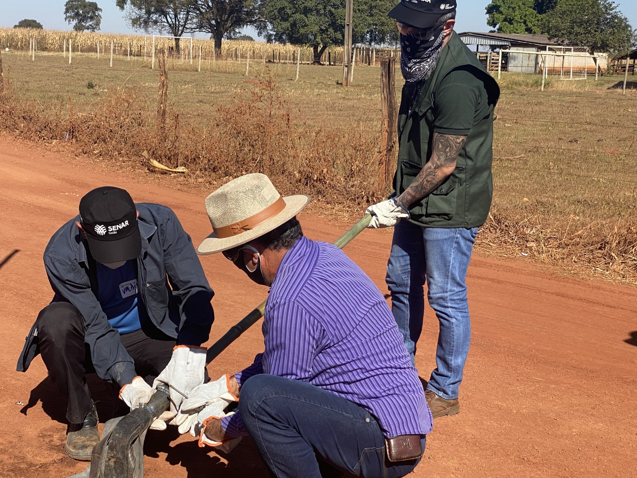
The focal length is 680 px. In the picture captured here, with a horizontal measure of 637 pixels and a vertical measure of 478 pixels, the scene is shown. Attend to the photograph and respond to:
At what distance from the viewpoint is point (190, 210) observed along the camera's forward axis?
8.10 meters

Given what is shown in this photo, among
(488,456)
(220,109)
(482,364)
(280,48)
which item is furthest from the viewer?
(280,48)

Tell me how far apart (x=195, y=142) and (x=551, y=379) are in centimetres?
652

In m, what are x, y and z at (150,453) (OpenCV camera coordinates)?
(-0.84, 1.07, 3.36)

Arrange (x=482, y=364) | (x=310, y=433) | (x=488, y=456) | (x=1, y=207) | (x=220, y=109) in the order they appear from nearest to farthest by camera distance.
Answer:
(x=310, y=433) < (x=488, y=456) < (x=482, y=364) < (x=1, y=207) < (x=220, y=109)

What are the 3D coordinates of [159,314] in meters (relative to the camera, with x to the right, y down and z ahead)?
(-0.82, 0.39, 3.49)

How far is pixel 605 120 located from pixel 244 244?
54.6ft

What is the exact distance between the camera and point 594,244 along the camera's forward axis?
6572mm

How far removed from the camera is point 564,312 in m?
5.40

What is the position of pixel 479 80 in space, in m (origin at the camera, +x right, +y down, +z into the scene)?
(0.80, -0.78, 3.37)

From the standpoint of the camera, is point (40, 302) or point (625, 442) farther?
point (40, 302)

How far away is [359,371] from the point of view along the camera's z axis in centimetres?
241

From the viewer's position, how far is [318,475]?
2.51 metres

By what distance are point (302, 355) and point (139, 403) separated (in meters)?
1.06

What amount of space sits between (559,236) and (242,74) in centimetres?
3018

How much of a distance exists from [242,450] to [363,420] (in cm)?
119

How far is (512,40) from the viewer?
197 feet

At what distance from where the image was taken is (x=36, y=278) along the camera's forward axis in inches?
224

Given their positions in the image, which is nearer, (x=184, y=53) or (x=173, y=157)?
(x=173, y=157)

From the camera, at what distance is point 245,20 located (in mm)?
73709

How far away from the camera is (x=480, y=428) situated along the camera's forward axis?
3.62 m

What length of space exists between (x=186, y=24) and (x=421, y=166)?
243 feet

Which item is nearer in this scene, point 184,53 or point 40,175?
point 40,175
